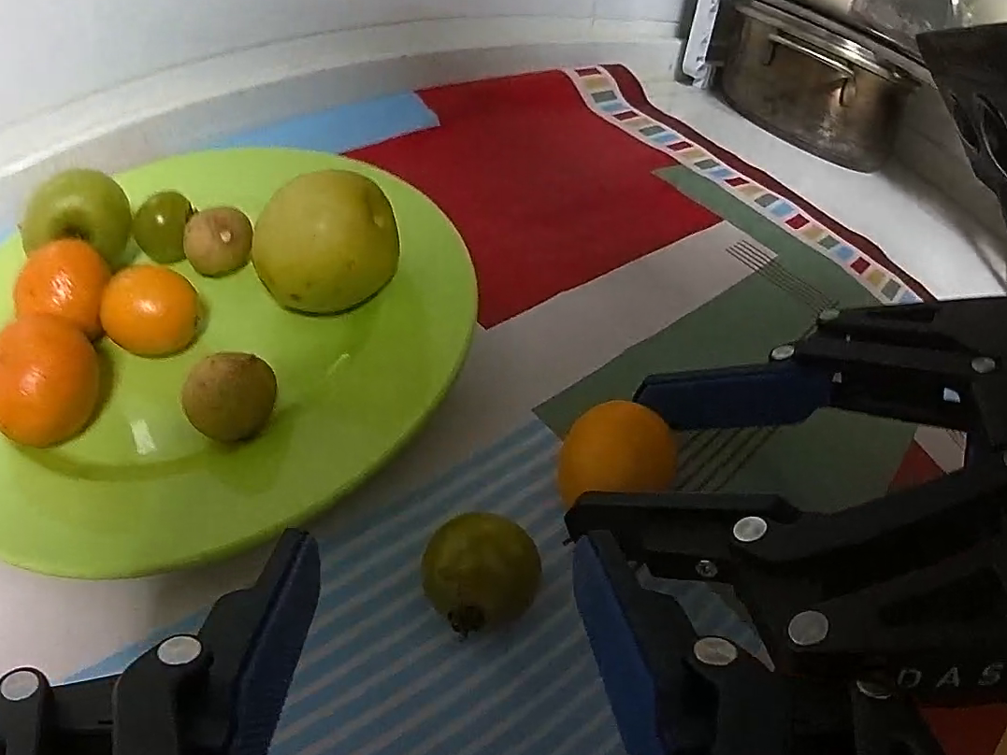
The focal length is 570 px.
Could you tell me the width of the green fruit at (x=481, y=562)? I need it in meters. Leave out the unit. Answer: 0.028
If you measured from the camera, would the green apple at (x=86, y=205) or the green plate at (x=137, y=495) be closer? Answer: green plate
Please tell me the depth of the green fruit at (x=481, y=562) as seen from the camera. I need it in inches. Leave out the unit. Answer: 4.8
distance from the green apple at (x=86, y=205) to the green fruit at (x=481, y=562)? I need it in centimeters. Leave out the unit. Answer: 19.1
